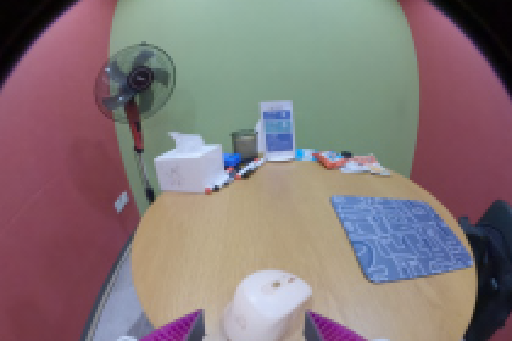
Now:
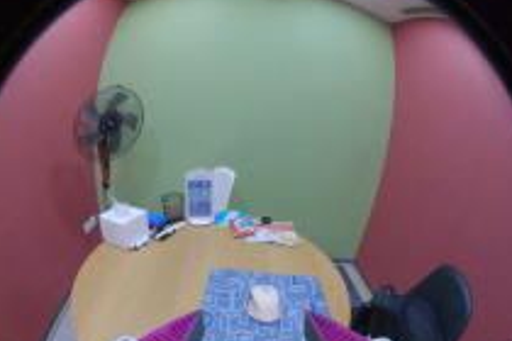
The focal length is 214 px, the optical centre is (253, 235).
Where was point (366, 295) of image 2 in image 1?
hidden
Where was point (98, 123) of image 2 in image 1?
[125, 81]
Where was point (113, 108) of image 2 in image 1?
[140, 64]
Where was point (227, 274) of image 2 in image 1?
[350, 201]
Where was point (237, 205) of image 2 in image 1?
hidden
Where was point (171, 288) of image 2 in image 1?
[295, 222]
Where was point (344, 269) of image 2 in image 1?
hidden
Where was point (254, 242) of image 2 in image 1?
[349, 173]
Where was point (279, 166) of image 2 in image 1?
[325, 113]
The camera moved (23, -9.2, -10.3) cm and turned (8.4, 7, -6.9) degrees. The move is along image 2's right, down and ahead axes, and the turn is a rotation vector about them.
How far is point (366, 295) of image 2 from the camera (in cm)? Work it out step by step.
Same point in image 1: hidden, so can't triangulate
Depth by eye ≈ 162.6 cm
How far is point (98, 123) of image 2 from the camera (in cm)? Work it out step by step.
Same point in image 1: (125, 81)
Lens distortion: too large to triangulate
Depth by eye ≈ 75.5 cm
